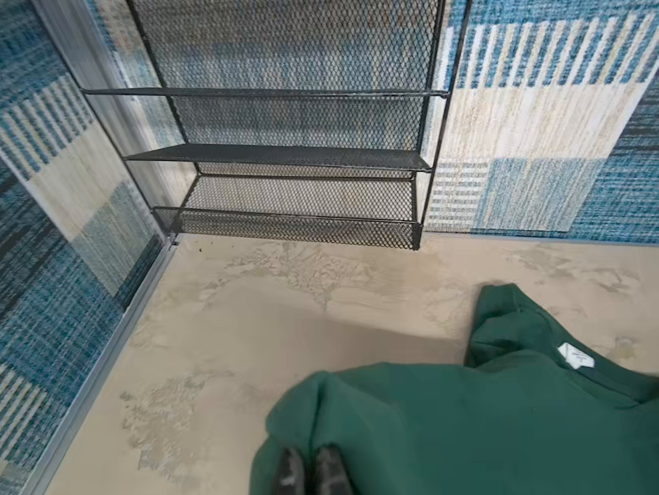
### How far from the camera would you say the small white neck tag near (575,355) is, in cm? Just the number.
37.3

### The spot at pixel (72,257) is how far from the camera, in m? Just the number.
0.412

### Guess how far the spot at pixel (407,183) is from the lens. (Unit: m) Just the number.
0.461

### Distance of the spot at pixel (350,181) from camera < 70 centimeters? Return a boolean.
True

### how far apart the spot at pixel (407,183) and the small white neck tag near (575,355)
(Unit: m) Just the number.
0.261

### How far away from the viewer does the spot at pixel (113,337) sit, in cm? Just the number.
48.1

